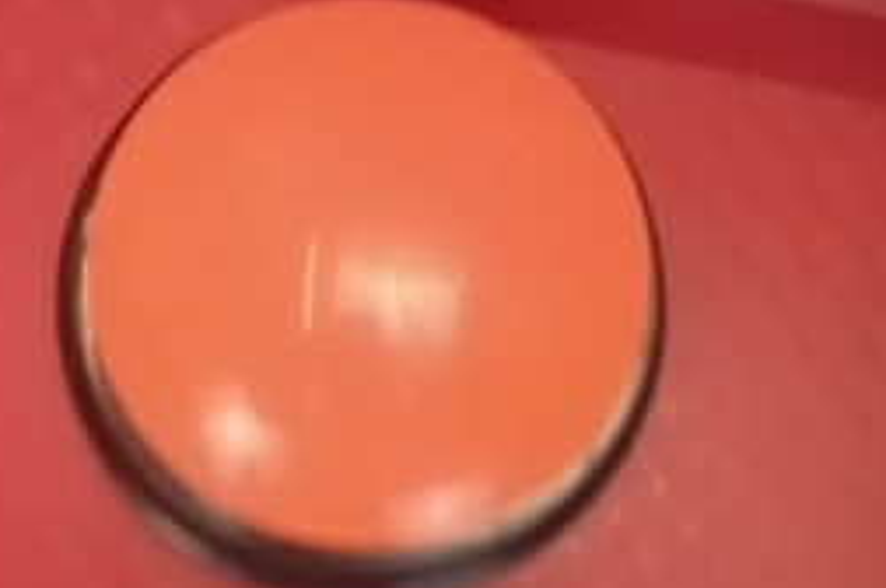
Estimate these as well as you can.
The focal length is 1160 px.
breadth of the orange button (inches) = 2.9
